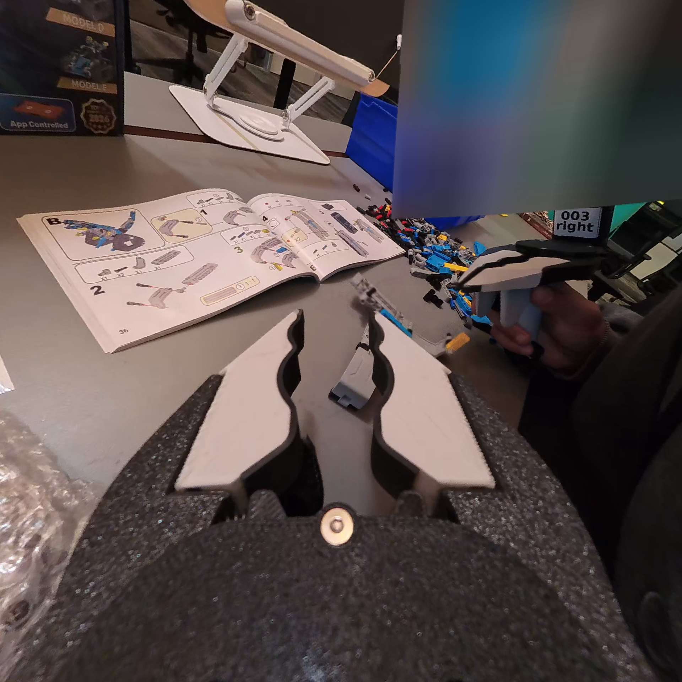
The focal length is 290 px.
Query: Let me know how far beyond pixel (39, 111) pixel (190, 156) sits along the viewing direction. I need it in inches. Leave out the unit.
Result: 3.8
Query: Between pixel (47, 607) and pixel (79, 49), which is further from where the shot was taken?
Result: pixel (79, 49)
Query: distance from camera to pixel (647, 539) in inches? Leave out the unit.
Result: 6.0
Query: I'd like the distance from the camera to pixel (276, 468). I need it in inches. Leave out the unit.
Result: 2.7
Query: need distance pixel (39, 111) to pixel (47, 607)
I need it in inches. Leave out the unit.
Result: 13.9
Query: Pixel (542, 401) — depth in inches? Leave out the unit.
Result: 12.0
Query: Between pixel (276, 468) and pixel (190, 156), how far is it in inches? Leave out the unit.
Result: 15.7
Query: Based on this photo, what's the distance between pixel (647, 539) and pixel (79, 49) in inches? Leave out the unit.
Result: 20.2
